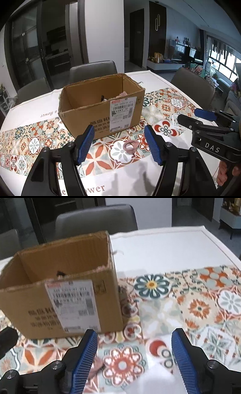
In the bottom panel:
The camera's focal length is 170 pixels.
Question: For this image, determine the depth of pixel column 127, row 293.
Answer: Approx. 15.9 in.

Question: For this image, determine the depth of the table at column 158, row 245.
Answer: Approx. 21.5 in.

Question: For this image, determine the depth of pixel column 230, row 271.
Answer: Approx. 16.0 in.

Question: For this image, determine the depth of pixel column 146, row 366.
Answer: Approx. 10.7 in.

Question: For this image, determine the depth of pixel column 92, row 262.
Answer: Approx. 14.6 in.

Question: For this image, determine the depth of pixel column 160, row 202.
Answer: Approx. 50.0 in.

